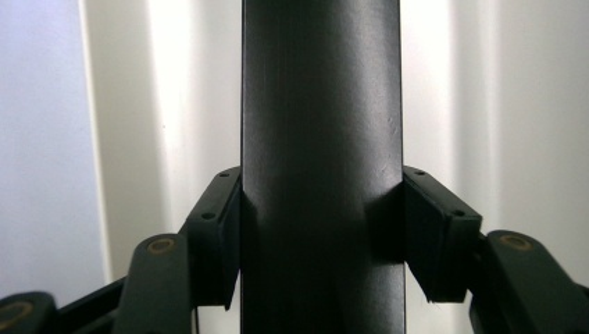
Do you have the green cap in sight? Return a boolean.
false

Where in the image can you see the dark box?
x=321, y=167

